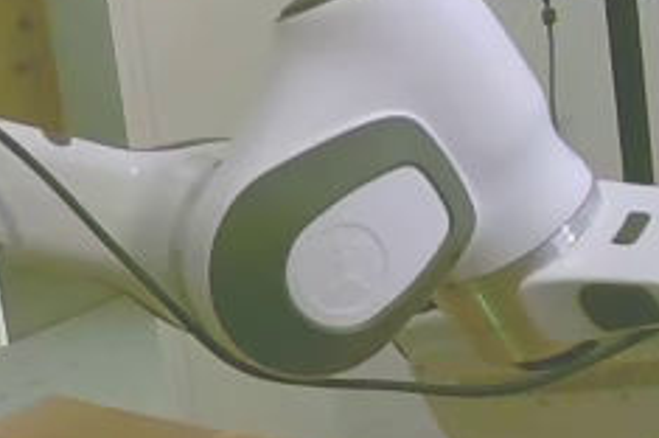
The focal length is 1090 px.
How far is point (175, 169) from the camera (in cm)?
48.4
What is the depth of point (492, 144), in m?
0.43
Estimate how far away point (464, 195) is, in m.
0.42
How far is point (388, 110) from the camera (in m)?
0.41
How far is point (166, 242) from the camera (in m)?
0.45
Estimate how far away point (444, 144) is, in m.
0.42
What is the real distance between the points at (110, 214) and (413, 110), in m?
0.15
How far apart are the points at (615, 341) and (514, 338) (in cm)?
4.0
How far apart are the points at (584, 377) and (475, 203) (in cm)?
11.4
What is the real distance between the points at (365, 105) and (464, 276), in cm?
9.0
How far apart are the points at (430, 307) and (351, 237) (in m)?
0.15
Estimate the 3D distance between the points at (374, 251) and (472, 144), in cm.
6.3
